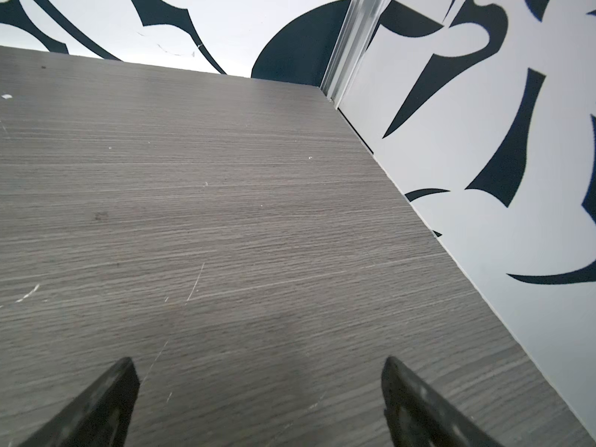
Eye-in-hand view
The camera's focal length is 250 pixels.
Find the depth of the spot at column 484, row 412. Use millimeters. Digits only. 180
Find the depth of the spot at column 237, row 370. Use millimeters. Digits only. 140
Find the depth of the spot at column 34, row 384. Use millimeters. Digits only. 103
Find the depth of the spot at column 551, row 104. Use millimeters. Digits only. 255
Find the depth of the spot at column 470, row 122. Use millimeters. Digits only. 311
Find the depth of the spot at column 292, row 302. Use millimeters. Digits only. 179
